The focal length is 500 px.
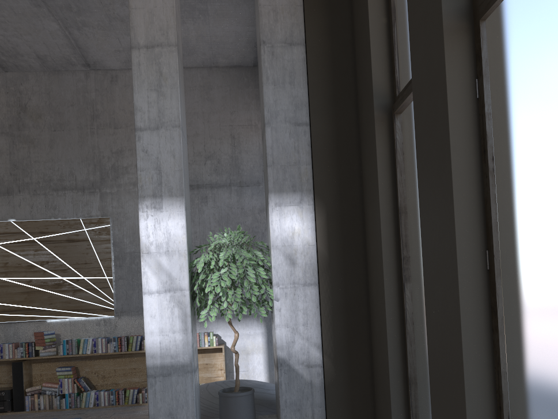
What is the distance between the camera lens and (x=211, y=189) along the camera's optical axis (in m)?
7.98

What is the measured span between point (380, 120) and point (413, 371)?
79.6 inches

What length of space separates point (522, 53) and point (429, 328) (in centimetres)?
156

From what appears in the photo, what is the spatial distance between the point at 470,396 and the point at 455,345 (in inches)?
10.8

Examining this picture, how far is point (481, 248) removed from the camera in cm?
269

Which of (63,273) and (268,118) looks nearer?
(268,118)

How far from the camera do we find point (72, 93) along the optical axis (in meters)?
8.06

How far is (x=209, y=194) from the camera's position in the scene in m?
7.97

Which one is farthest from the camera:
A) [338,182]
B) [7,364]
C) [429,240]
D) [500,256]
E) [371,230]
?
[7,364]

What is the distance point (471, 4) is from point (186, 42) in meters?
5.29

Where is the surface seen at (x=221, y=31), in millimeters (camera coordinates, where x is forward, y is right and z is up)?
(7276, -777, 2380)

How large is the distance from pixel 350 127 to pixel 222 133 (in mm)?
3775

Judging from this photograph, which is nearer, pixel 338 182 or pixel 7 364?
pixel 338 182

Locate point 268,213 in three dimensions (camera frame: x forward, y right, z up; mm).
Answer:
(4702, -101, -41)

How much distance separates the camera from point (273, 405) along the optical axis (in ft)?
17.1

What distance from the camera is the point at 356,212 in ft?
15.1

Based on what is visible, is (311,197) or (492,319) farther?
(311,197)

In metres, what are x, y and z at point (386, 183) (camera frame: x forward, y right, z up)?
(4.14, 0.86, 0.20)

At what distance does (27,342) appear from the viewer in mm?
7175

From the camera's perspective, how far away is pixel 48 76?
807 cm

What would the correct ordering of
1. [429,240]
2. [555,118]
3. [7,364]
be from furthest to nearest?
[7,364], [429,240], [555,118]

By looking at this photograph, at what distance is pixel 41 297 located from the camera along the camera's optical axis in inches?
293

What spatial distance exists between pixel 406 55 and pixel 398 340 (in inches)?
86.2
